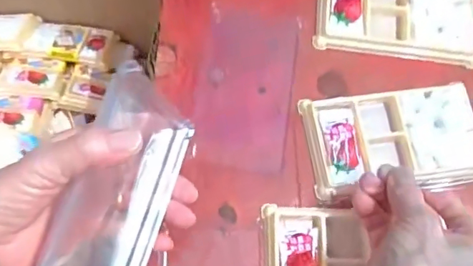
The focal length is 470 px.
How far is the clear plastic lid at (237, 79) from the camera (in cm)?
38.1
